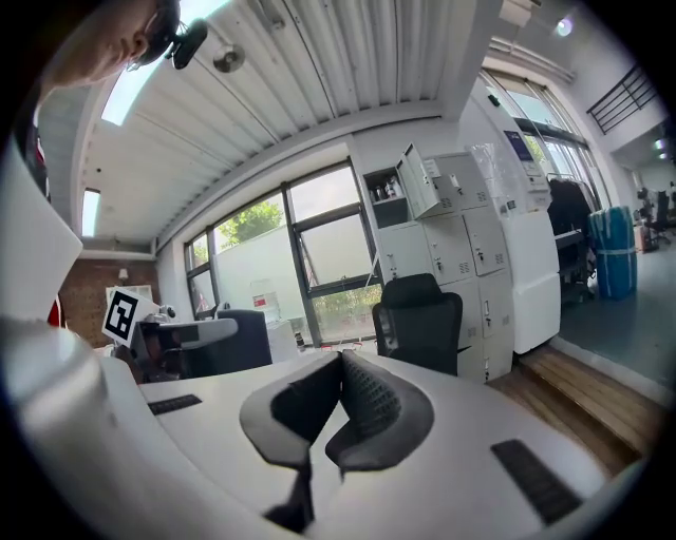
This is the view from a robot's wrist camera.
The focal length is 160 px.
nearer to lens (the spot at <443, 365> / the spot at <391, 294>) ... the spot at <443, 365>
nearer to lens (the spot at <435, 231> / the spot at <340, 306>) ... the spot at <435, 231>
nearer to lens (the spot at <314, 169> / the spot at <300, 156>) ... the spot at <300, 156>
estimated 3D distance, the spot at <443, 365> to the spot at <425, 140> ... 2.05 m
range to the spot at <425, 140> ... 1.31 m
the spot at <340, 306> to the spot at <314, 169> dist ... 1.79 m
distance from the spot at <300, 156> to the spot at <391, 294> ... 1.83 m
